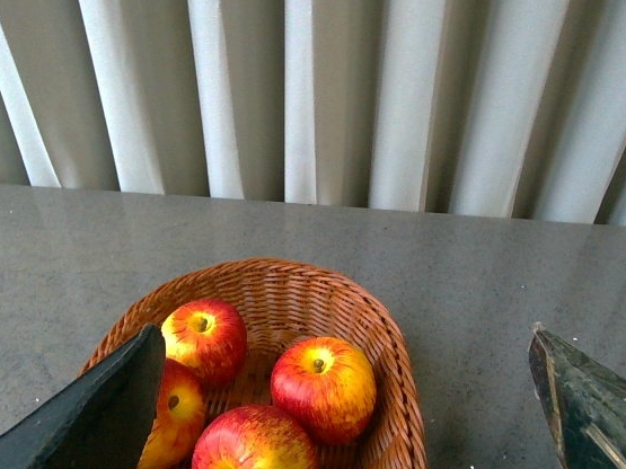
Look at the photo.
Give me the depth of the spot at pixel (115,88).
Answer:
about 60.8 centimetres
When you look at this picture and think about how far things are from the camera, which would you say is nearer, the spot at pixel (0,249) or the spot at pixel (15,183)?
Answer:
the spot at pixel (0,249)
Given 64 centimetres, is the spot at pixel (387,359) nearer the camera than that?
Answer:
yes
Estimate, in the real 3D scene, the distance from the spot at pixel (115,88) to the spot at pixel (387,359).
Answer:
about 51.5 centimetres
What's the camera depth reading for the spot at pixel (259,348)?
Answer:
about 40.8 centimetres
Please estimate how far the spot at pixel (259,348) lies from the spot at pixel (15,183).
Answer:
about 61.3 centimetres
In three-dimensional space, how far apart are the spot at pixel (578,124) and the spot at pixel (0,249)?
Answer:
about 78.3 centimetres
